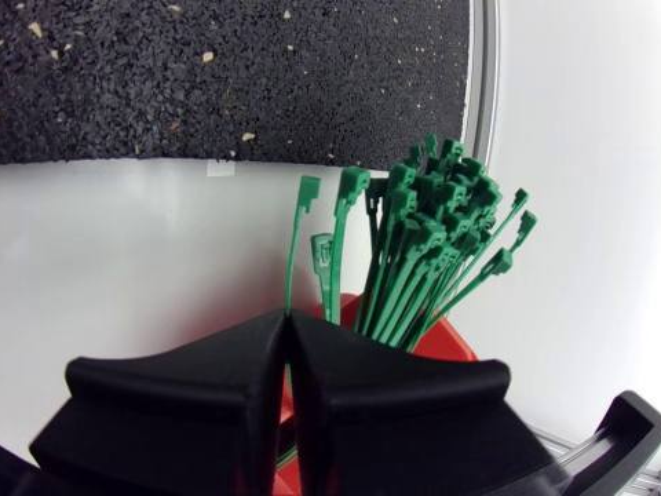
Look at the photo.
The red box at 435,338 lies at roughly 7 in from the camera.
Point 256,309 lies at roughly 7 in from the camera.
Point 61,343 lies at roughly 3 in from the camera.
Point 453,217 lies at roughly 4 in from the camera.
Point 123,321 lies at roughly 4 in from the camera.
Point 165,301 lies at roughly 5 in from the camera.
